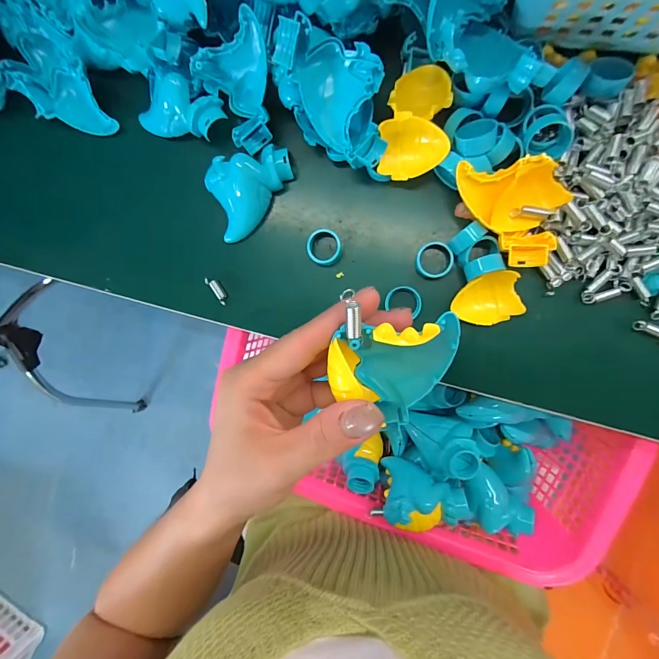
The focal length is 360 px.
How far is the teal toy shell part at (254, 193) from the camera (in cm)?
26.8
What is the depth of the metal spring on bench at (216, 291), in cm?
28.8
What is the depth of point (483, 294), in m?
0.240
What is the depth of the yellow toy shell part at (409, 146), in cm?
23.8
